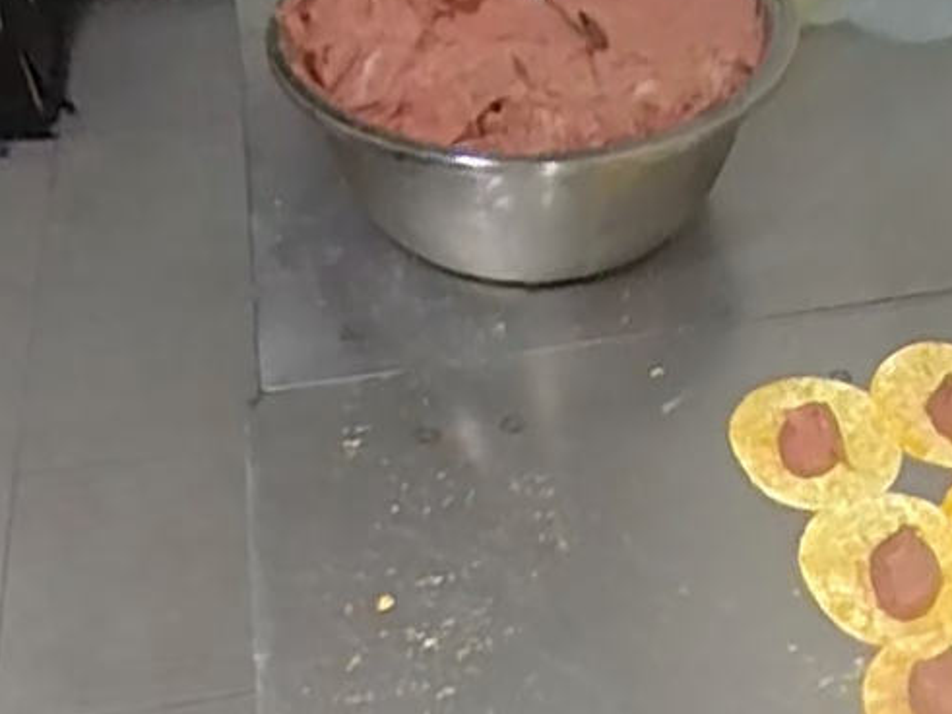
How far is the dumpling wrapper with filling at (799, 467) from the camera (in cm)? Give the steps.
Edges: (729, 446), (898, 446)
Actual size ≈ 8.6 cm
Size in the image = 898 − 729 = 169 px
Focal length ≈ 1190 px
Distance from the camera = focal length × actual size ÷ size in the image = 1190 × 8.6 ÷ 169 = 60.6 cm
